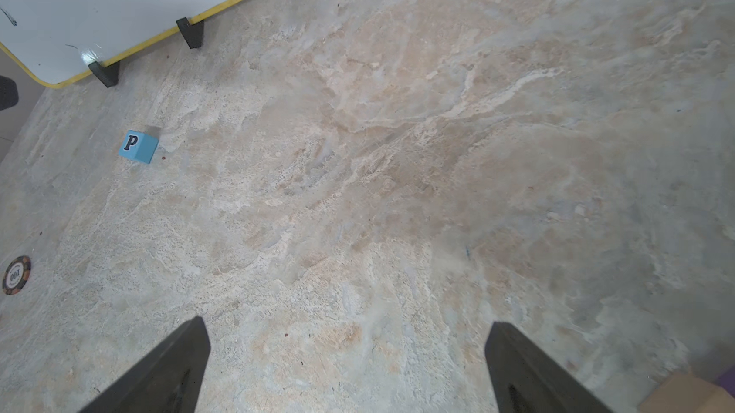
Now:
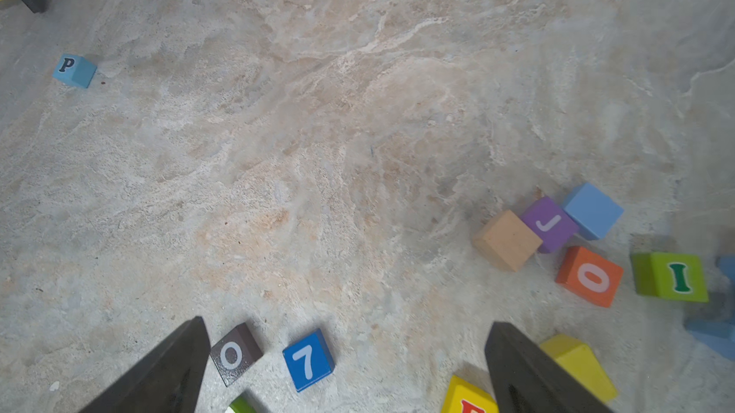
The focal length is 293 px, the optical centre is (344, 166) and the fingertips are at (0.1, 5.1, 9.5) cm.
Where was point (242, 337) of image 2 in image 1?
out of view
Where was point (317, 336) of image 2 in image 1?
out of view
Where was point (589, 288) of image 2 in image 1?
out of view
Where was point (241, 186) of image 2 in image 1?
[303, 287]
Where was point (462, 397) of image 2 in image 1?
out of view
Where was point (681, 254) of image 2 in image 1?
out of view
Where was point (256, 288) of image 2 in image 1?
out of view
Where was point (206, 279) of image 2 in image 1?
[263, 407]
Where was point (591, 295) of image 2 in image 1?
out of view
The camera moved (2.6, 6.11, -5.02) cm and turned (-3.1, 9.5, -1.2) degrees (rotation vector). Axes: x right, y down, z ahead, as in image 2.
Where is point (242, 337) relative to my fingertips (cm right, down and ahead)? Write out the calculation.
In image 1: out of view, so can't triangulate
Depth by eye ≈ 23.7 cm
Right of the camera ≈ -8.2 cm
Down from the camera ≈ 12.9 cm
From the fingertips = (right, down, depth) − fingertips = (-8.2, 12.9, 23.7) − (0.1, 5.1, 9.5) = (-8.3, 7.8, 14.2) cm
Would the fingertips close on that exact spot? no
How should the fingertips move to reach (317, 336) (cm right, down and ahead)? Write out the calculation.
In image 1: out of view, so can't triangulate
Depth by eye ≈ 22.8 cm
Right of the camera ≈ -2.0 cm
Down from the camera ≈ 12.2 cm
From the fingertips = (right, down, depth) − fingertips = (-2.0, 12.2, 22.8) − (0.1, 5.1, 9.5) = (-2.1, 7.1, 13.3) cm
Would the fingertips close on that exact spot? no
